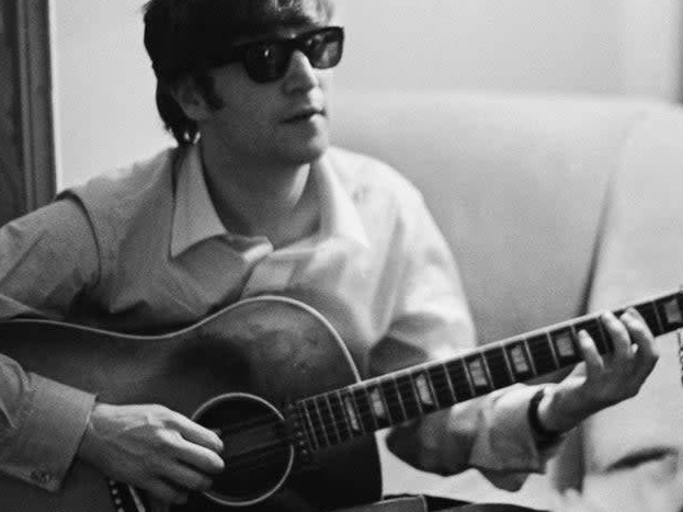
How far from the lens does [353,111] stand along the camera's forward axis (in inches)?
93.5

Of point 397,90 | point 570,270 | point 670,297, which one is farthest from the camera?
point 397,90

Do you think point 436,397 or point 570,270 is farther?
point 570,270

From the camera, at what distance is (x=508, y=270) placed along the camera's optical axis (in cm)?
228

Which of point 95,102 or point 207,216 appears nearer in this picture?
point 207,216

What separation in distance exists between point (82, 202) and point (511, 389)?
594 millimetres

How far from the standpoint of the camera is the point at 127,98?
2497 millimetres

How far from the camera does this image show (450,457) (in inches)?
80.8

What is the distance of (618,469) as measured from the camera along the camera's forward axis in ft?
6.48

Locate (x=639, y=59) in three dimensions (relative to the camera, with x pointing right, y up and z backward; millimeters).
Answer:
(524, 345, -2736)

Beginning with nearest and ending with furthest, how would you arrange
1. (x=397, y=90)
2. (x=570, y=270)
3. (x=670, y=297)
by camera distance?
(x=670, y=297) → (x=570, y=270) → (x=397, y=90)

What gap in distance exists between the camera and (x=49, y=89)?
2.29 m

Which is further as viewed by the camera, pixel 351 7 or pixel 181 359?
pixel 351 7

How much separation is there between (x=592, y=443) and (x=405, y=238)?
0.36 meters

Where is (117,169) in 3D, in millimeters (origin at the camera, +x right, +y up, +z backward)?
(-294, 114, -2051)

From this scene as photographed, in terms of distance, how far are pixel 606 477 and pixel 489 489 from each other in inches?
8.9

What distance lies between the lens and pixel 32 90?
2330mm

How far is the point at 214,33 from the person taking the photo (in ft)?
6.42

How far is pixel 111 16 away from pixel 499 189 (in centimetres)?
70

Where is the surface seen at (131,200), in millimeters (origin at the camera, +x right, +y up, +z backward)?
(-271, 72, -2011)

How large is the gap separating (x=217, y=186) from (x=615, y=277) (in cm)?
58

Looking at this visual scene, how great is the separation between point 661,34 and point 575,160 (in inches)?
21.7

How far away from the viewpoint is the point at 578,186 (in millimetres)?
2282
